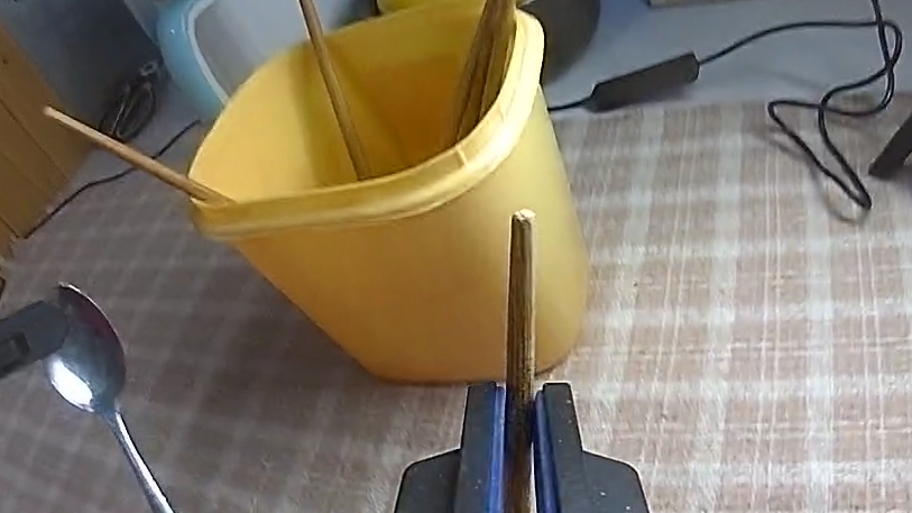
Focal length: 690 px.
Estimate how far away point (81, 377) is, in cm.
22.9
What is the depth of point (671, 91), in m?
0.425
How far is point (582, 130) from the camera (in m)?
0.424
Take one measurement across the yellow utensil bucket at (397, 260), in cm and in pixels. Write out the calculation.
True size ≈ 16.9 cm
Edge pixels: (348, 27), (419, 382)
Apparent size = √((419 - 348)² + (382 - 27)²) = 362 px
